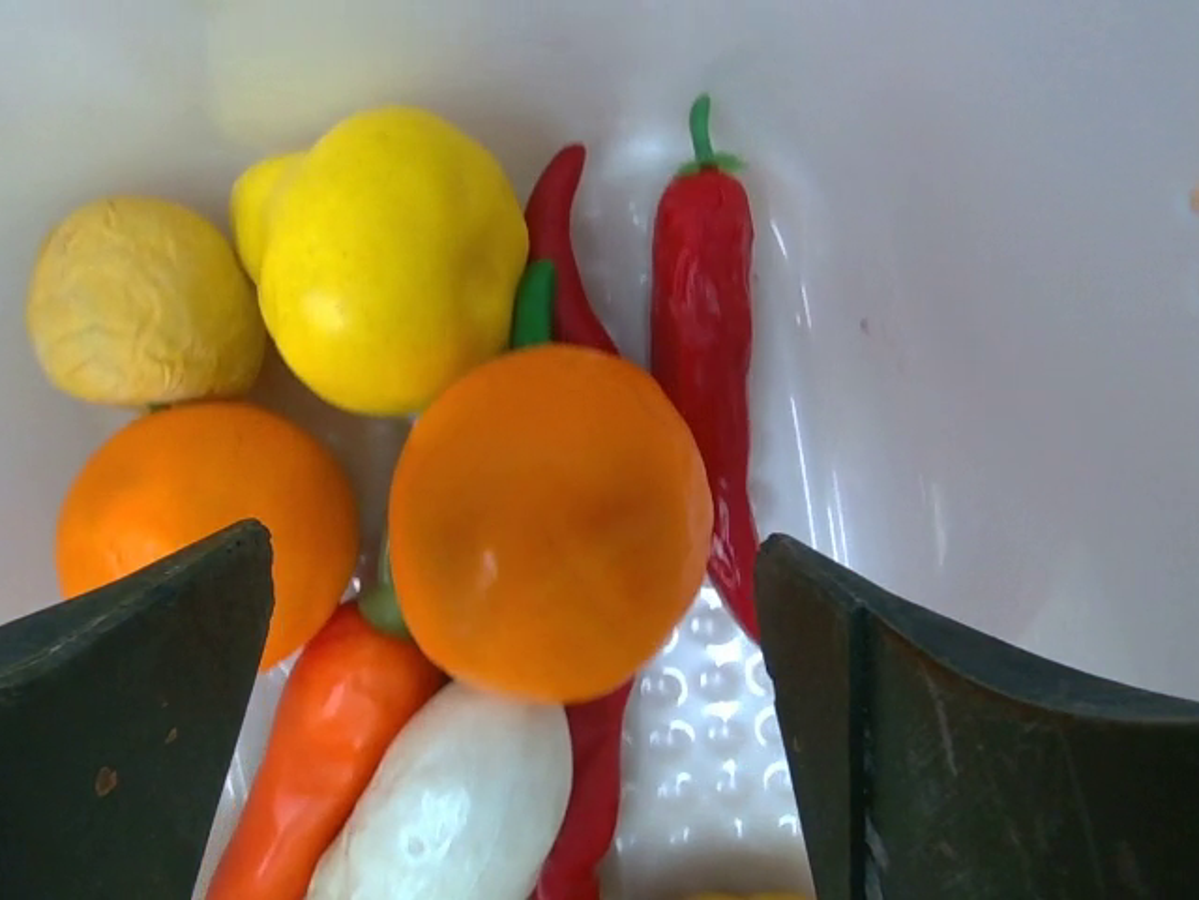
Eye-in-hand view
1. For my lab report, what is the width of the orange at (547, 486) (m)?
0.072 meters
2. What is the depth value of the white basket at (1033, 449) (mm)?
224 millimeters
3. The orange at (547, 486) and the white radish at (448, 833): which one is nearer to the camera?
the orange
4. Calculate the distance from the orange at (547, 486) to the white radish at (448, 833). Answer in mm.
98 millimeters
